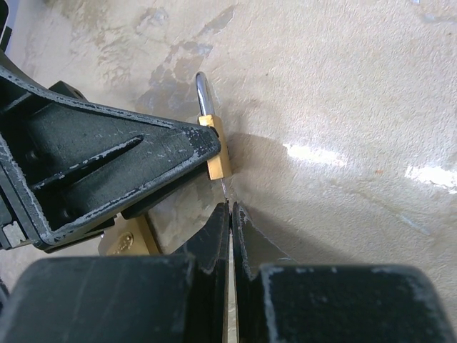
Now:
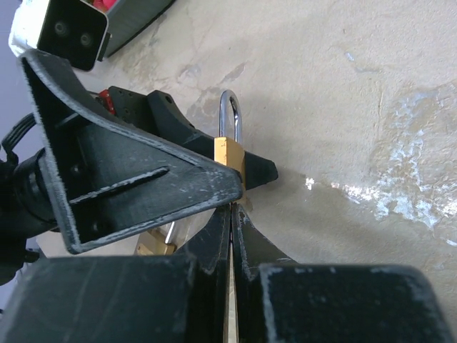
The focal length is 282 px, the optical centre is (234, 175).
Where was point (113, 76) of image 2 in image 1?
[51, 22]
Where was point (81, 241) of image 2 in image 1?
moved
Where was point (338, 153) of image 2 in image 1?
[391, 152]
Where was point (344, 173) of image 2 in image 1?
[401, 184]
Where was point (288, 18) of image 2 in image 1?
out of view
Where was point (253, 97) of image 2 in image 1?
[248, 58]
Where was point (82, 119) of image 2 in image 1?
moved
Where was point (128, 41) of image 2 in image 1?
out of view
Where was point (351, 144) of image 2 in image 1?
[414, 140]
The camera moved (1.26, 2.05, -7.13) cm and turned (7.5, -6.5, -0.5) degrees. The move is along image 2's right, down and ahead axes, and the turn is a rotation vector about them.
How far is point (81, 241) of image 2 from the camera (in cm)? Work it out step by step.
Same point in image 1: it moved, so can't triangulate
Depth ≈ 12.7 cm
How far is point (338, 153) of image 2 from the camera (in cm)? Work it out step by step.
Same point in image 1: (391, 152)
Lens distortion: small
With the camera's turn undone = (391, 152) rotated by (-7.5, 6.5, 0.5) degrees = (436, 190)
Parallax in x = 436 - 338 = 98 px
Pixels from centre = 436 - 234 = 202 px
Depth = (focal length * move right - pixels from centre * move ahead) / parallax = (282 * 1.26 - 202 * (-7.13)) / 98 = (355.32 - (-1440.26)) / 98 = 1795.58 / 98 = 18.3 cm
